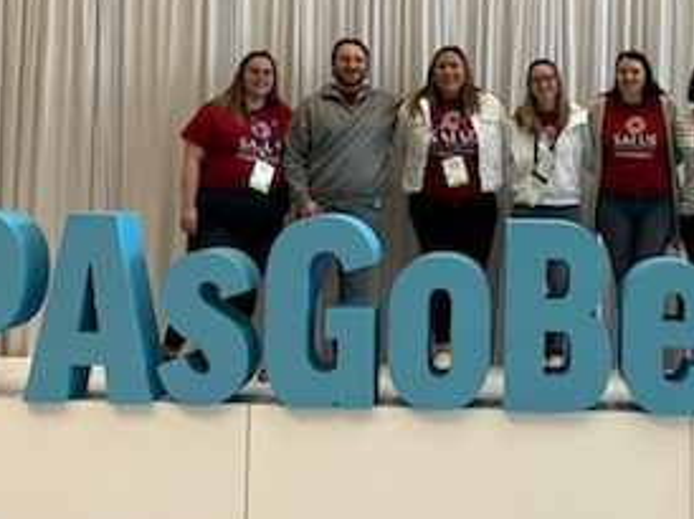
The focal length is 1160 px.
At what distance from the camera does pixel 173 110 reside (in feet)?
16.3

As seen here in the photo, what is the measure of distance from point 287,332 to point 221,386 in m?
0.25

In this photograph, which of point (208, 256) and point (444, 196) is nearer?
point (208, 256)

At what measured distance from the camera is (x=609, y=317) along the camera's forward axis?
4821mm

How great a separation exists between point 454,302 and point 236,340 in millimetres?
665

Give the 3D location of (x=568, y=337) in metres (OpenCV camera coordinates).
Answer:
(0.66, 0.24, 3.44)

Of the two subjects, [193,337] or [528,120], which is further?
[528,120]

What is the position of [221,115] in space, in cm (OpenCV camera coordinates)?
(-49, -57, 462)

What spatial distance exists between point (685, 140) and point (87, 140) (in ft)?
8.10

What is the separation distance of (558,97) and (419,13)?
2.58 feet

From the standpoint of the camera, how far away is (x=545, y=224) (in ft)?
11.4

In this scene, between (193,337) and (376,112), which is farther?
(376,112)

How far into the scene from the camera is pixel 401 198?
4.89 metres

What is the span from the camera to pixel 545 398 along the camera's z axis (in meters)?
3.42

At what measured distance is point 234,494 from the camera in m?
3.60

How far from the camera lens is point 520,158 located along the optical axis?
4.46m

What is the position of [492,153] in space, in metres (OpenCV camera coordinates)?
(0.57, -0.41, 4.45)

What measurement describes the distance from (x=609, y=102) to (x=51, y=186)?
2.34 m

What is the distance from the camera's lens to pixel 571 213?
4445mm

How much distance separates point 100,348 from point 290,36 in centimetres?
182

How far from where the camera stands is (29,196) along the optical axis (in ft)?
16.5
